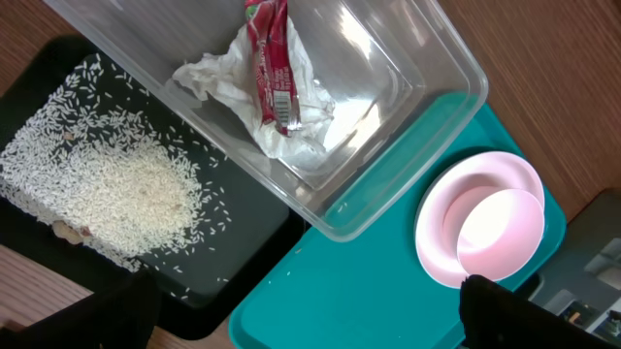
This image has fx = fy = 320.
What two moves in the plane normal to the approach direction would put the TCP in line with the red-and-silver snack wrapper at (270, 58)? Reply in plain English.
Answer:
Needs 1.4 in left and 1.7 in up to point at the red-and-silver snack wrapper at (270, 58).
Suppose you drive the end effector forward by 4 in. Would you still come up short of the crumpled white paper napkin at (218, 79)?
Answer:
Yes
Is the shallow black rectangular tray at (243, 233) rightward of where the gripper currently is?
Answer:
No
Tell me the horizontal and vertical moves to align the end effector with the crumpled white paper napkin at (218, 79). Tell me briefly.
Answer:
Approximately 3.1 in left and 1.1 in up.
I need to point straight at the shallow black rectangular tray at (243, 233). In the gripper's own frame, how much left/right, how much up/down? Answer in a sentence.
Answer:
To center the shallow black rectangular tray at (243, 233) on the tool axis, the gripper moves 3.1 in left and 5.6 in down.
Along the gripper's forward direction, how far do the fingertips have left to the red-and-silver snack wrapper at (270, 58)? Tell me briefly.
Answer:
8.5 in or so.
